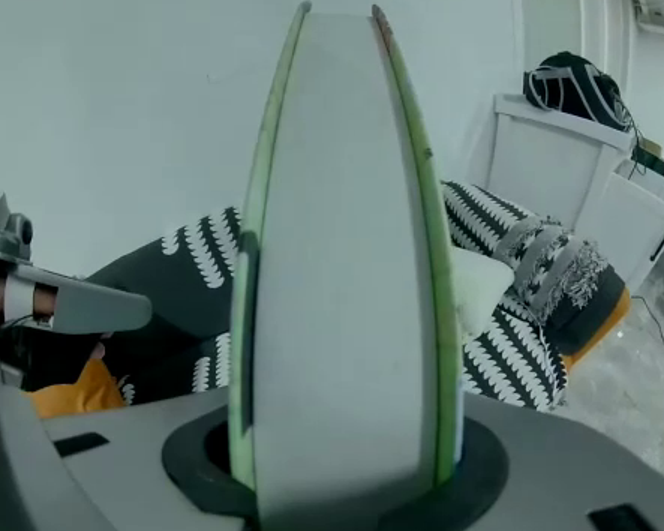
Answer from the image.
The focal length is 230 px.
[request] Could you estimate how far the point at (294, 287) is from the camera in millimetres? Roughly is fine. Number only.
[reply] 71
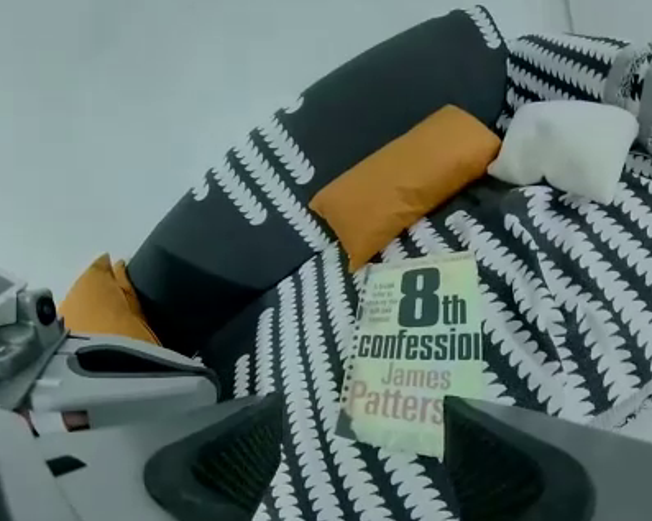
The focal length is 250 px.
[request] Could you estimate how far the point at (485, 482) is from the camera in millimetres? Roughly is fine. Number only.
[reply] 51
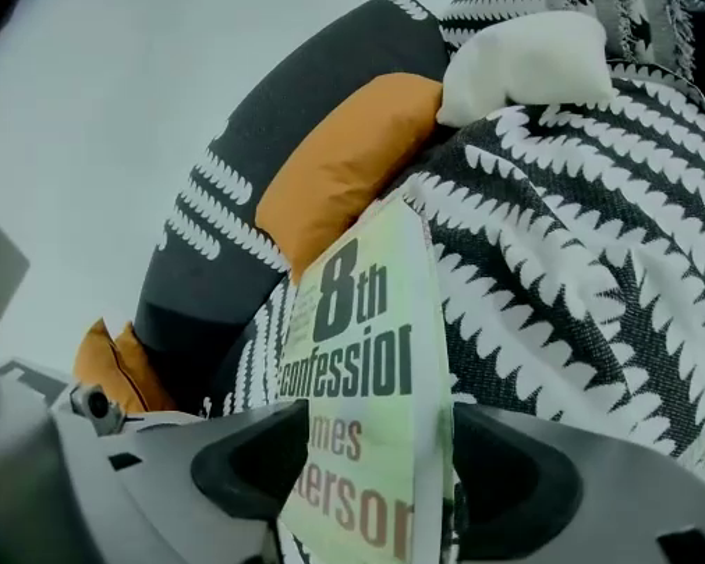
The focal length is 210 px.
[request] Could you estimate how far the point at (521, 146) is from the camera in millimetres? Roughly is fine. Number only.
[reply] 157
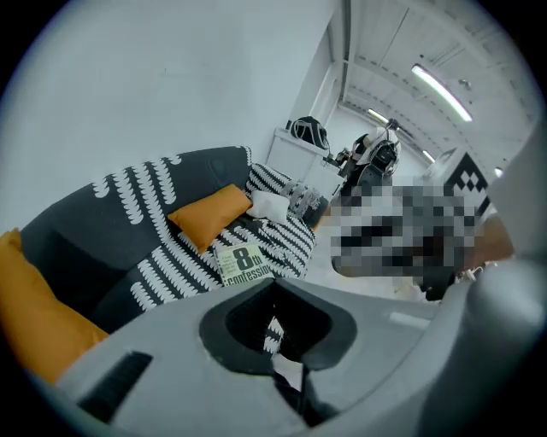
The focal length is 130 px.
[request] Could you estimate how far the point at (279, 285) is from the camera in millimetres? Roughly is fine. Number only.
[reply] 91
